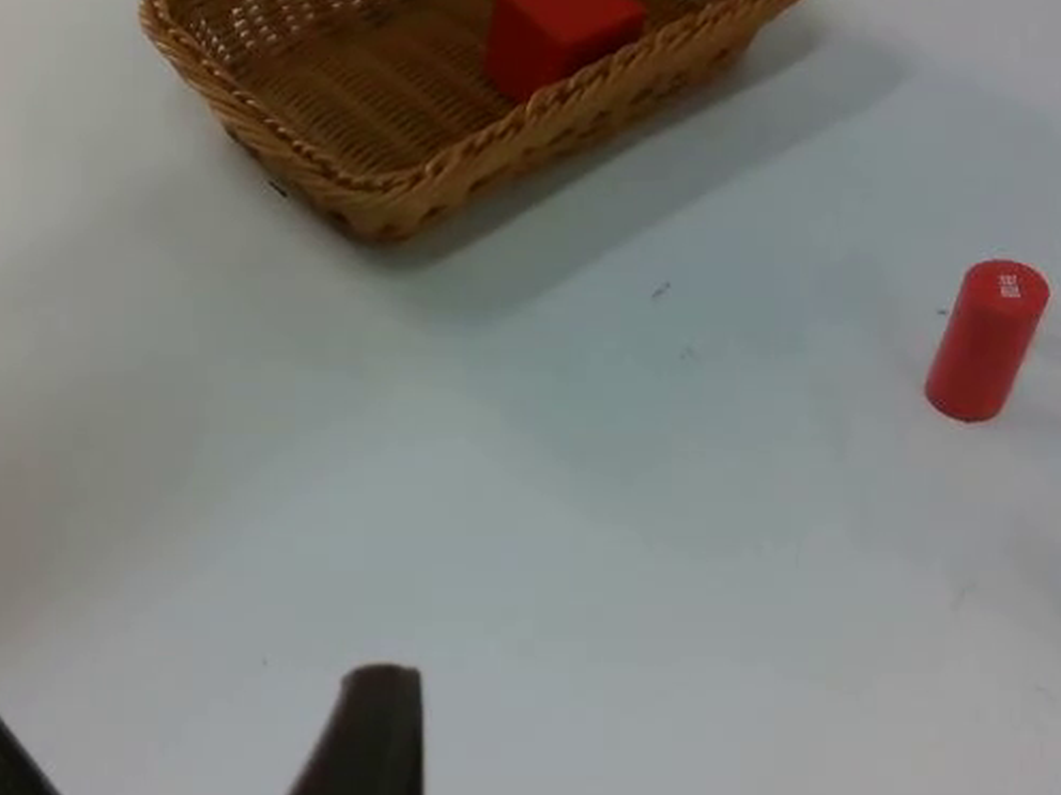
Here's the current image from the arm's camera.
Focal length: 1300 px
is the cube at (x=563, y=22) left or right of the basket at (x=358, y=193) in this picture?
right
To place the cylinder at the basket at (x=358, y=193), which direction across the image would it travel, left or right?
left
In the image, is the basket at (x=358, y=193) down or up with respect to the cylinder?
up
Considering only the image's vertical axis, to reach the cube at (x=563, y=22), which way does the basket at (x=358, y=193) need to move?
up
